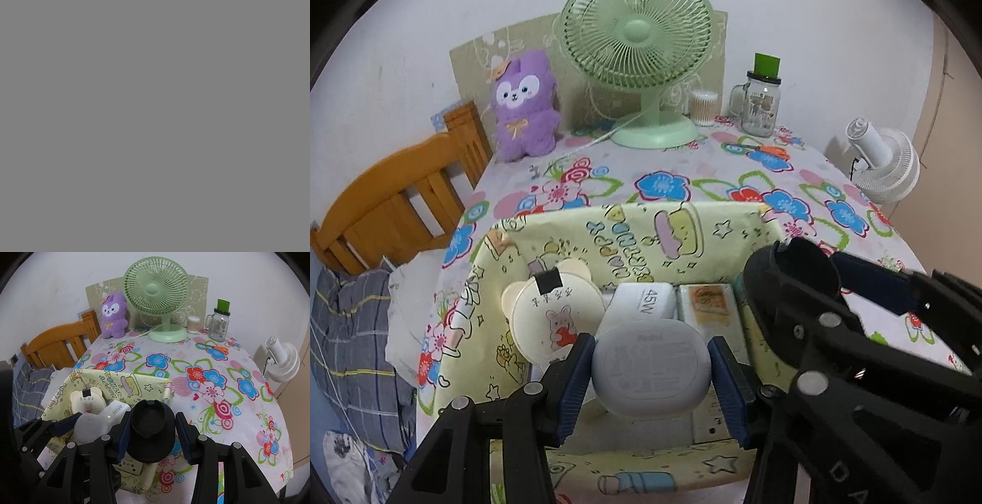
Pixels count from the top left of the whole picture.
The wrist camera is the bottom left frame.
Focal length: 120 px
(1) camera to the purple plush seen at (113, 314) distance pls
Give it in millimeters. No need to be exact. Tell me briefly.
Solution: 427 millimetres from the camera.
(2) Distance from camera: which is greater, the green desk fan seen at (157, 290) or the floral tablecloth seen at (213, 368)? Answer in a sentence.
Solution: I'd go with the floral tablecloth.
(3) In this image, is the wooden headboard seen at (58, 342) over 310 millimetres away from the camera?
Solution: Yes.
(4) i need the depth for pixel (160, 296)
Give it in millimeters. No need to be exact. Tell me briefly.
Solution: About 277 millimetres.
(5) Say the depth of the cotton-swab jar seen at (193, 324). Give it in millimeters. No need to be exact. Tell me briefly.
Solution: 460 millimetres from the camera.
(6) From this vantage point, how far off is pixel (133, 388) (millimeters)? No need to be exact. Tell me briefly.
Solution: 195 millimetres.
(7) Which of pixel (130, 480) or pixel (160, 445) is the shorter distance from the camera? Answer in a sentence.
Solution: It's pixel (160, 445).
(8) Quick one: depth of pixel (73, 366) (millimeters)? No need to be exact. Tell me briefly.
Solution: 721 millimetres.
